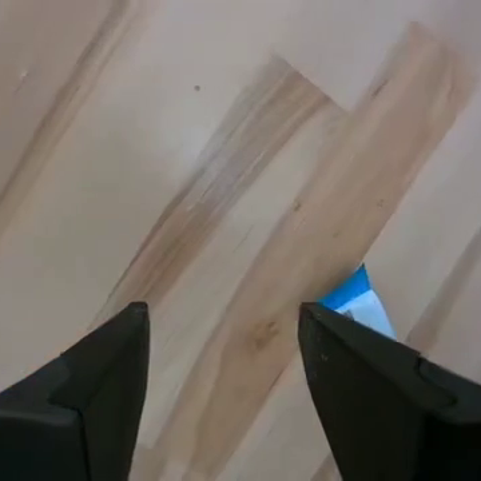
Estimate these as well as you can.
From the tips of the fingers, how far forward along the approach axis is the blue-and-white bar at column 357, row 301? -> 7.0cm more.
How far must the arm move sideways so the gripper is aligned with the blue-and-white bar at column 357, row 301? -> Just about 6.3cm to the right.
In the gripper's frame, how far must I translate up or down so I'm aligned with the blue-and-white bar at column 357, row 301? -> You'd move 3.1cm down.
